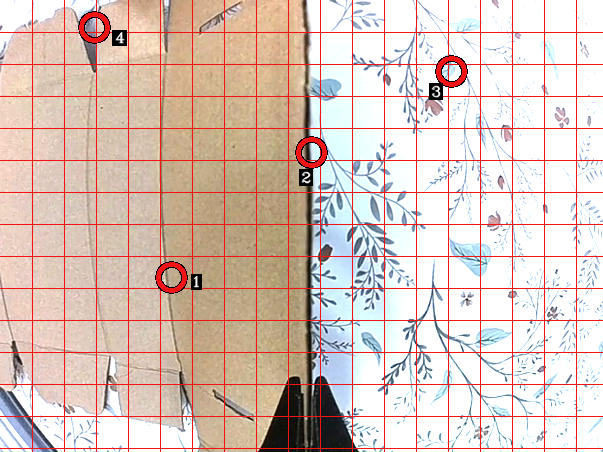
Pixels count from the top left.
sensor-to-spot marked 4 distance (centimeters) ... 14.3
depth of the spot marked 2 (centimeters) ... 16.0
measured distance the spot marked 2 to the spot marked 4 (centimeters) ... 15.9
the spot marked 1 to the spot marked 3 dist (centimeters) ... 19.2
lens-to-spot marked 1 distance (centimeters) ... 15.1
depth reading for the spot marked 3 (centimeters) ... 16.0
